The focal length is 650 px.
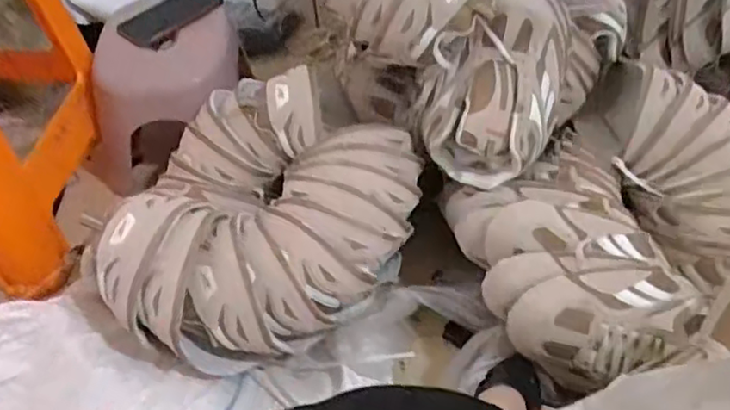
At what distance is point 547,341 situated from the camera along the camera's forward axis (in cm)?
66.5

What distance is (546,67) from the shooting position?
775 millimetres

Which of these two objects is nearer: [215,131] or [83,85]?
[215,131]

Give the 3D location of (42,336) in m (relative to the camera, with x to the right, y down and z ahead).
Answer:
(-0.356, 0.145, 0.714)

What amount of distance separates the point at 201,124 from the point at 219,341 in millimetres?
326

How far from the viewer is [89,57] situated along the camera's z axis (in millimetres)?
984

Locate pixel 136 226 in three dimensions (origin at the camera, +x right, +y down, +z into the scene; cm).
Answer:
(-24.3, 2.2, 68.7)

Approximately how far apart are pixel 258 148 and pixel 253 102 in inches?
2.42

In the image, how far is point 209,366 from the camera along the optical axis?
2.310ft

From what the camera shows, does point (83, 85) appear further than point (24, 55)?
No

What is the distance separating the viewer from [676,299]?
0.681m

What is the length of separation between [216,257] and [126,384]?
166mm

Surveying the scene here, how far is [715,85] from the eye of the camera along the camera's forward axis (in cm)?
106.8

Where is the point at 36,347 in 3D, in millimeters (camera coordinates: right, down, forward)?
(-360, 156, 708)

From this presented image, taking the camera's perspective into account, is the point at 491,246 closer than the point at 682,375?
No

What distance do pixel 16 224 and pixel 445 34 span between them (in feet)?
2.031

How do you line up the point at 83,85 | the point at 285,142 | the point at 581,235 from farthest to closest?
the point at 83,85 > the point at 285,142 > the point at 581,235

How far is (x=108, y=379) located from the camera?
0.696m

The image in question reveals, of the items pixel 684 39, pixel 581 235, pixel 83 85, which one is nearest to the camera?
pixel 581 235

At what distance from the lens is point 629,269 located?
0.696 meters

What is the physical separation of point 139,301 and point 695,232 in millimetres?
618

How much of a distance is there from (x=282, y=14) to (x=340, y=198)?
2.054 ft

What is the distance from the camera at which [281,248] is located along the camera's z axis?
688 millimetres
